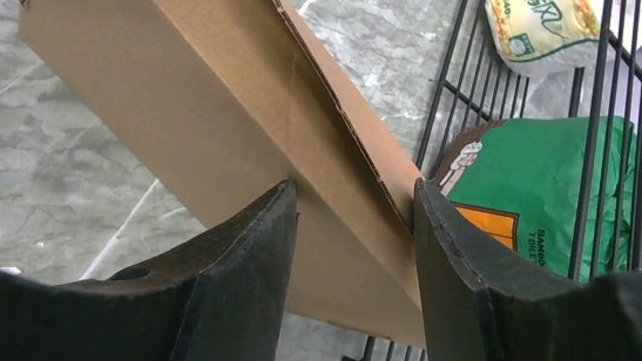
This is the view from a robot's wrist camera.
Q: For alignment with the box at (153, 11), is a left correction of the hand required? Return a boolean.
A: True
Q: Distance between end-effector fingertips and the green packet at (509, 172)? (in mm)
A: It measures 156 mm.
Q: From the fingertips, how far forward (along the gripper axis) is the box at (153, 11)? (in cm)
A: 2.4 cm ahead.
